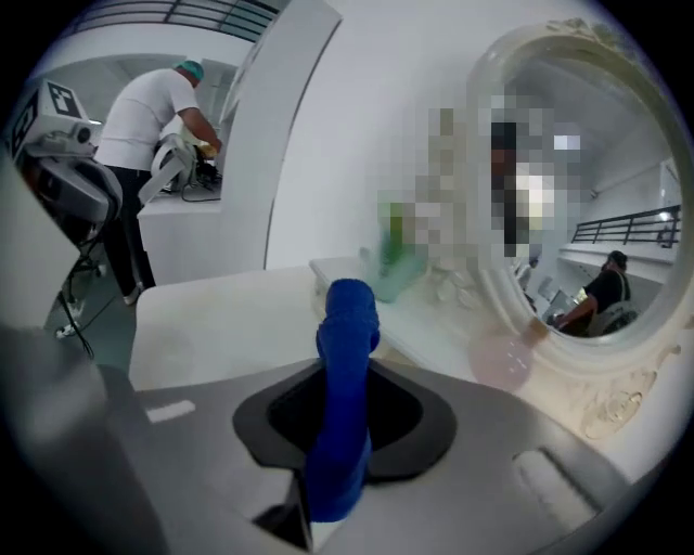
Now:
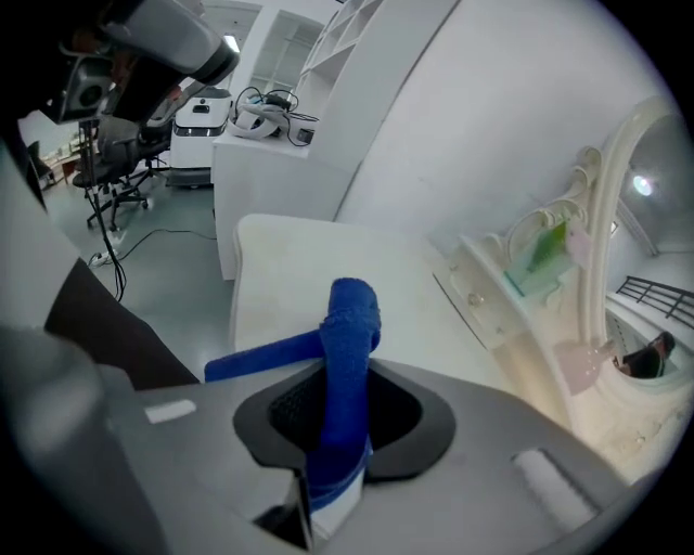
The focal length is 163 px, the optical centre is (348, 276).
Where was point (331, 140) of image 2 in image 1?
[241, 189]
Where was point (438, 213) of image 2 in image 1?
[332, 235]
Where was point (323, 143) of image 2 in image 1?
[234, 193]
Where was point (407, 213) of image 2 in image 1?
[311, 241]
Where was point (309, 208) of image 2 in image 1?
[238, 255]
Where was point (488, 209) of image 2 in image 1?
[368, 219]
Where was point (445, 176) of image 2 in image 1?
[330, 199]
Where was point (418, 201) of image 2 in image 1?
[316, 228]
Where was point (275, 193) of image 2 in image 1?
[203, 249]
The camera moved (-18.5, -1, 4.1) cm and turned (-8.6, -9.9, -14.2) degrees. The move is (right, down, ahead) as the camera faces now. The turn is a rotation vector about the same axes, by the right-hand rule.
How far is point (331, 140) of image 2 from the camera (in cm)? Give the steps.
In image 1: (241, 189)
Lens distortion: too large to triangulate
Estimated depth ≈ 54.0 cm
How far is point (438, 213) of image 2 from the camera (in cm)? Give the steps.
In image 1: (332, 235)
Lens distortion: too large to triangulate
Estimated depth ≈ 41.8 cm
